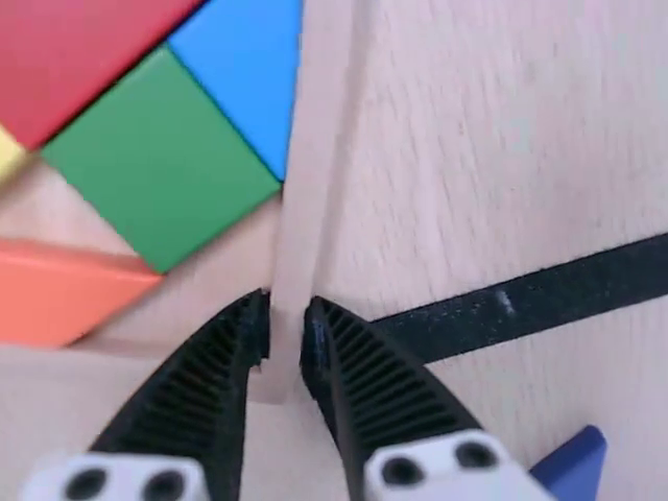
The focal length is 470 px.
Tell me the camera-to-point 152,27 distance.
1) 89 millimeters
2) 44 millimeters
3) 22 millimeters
1
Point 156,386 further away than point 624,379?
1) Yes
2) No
2
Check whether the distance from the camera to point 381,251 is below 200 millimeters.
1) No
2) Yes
2
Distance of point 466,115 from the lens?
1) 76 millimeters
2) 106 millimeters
2
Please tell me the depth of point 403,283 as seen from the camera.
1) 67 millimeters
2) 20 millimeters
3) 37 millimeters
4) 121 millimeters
4
